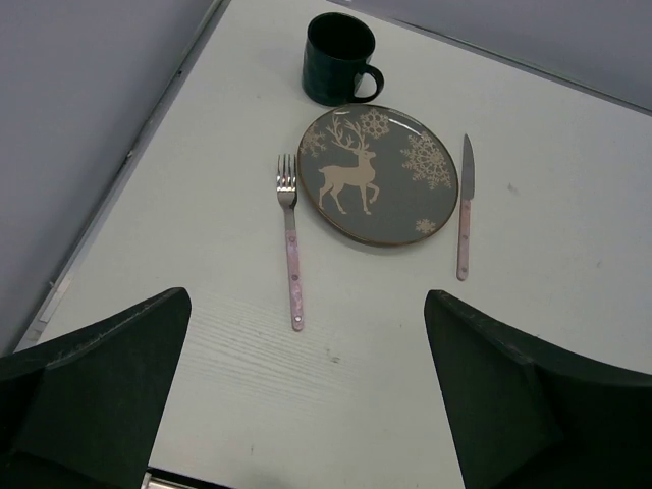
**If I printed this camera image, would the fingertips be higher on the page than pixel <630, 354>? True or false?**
True.

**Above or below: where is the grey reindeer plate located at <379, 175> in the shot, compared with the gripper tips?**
The grey reindeer plate located at <379, 175> appears above the gripper tips in the shot.

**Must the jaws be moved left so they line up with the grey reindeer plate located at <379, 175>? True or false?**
False

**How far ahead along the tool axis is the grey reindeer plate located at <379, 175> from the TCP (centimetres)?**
For the fingertips to be even with the grey reindeer plate located at <379, 175>, the arm must advance 32.5 centimetres.

